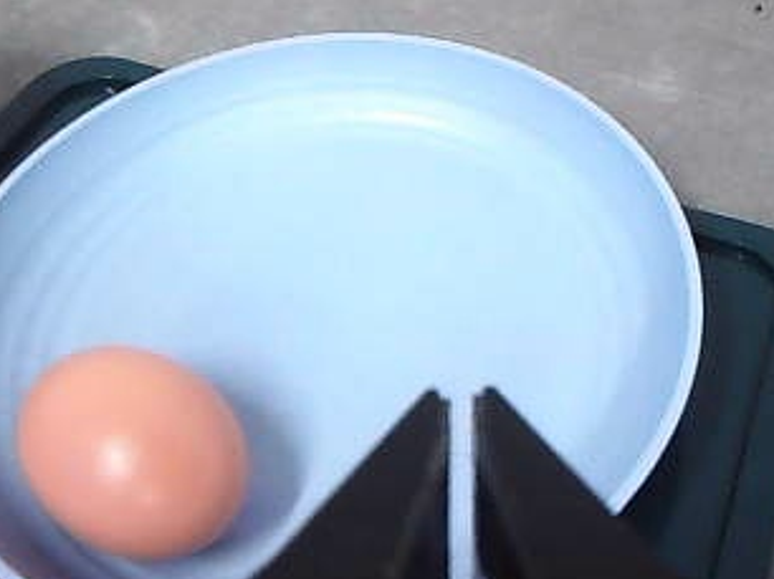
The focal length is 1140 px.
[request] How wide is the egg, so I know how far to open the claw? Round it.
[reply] ~0.06 m
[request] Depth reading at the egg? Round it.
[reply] ~0.25 m
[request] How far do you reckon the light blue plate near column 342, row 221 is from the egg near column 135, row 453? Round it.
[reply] ~0.11 m
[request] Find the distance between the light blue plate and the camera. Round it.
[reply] ~0.34 m
